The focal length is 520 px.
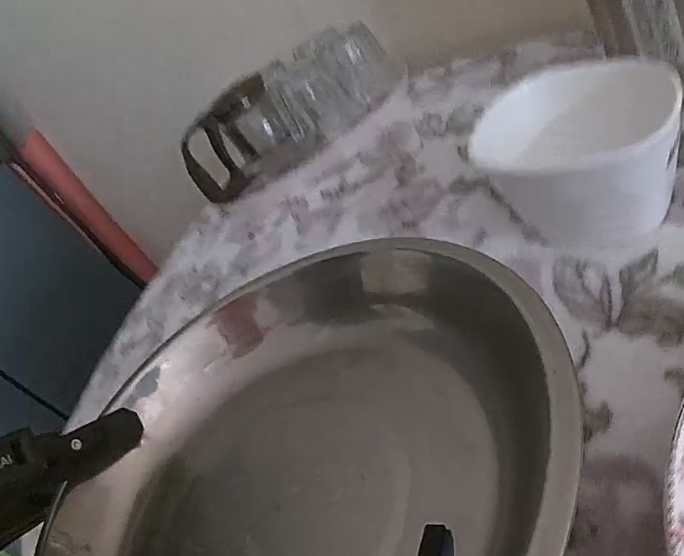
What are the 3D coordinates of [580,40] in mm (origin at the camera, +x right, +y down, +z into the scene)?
(212, -251, 442)

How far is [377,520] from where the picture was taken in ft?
0.49

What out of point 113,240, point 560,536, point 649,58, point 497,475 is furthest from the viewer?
point 113,240

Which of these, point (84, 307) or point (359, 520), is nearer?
point (359, 520)

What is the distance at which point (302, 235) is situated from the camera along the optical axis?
0.44 m

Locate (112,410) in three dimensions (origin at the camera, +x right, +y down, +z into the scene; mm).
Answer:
(-120, 58, 241)

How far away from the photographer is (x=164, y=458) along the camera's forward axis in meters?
0.23

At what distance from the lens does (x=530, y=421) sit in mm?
129

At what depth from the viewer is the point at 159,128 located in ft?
3.28

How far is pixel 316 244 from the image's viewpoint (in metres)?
0.41

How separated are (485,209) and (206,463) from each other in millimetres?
219

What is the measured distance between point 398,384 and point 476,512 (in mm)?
62

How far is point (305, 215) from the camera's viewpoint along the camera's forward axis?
46.8 cm

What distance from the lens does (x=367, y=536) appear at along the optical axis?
0.15m

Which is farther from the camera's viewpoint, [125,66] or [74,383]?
[74,383]

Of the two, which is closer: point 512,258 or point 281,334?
point 281,334

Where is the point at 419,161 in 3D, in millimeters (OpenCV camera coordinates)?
(59, -96, 414)

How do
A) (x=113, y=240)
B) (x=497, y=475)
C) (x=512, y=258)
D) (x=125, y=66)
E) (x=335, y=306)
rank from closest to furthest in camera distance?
1. (x=497, y=475)
2. (x=335, y=306)
3. (x=512, y=258)
4. (x=125, y=66)
5. (x=113, y=240)

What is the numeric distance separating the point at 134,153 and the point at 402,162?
0.89 m

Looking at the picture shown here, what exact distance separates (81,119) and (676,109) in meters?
1.24

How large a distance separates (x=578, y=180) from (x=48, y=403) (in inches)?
57.00

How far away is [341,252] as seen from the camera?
0.22 meters

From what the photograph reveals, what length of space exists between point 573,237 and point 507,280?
0.389 ft
